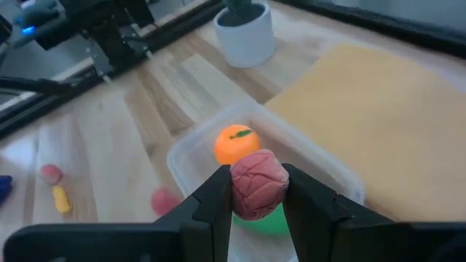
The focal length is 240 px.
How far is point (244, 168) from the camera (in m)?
0.092
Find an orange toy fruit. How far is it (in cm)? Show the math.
Location: (237, 141)
Edge pixels: (214, 154), (254, 132)
Span in the image = √((254 - 214)² + (154 - 132)²) = 46 px
Actual span ≈ 4.9 cm
Distance from the camera = focal length × actual span / span in the image = 240 × 4.9 / 46 = 25.6 cm
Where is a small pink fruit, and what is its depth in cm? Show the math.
Location: (51, 172)
Edge pixels: (43, 166), (58, 181)
Span in the image = √((58 - 43)² + (181 - 166)²) = 21 px
Actual span ≈ 3.2 cm
Distance from the camera = focal length × actual span / span in the image = 240 × 3.2 / 21 = 36.6 cm
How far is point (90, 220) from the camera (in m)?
0.297
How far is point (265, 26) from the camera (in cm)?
37.4
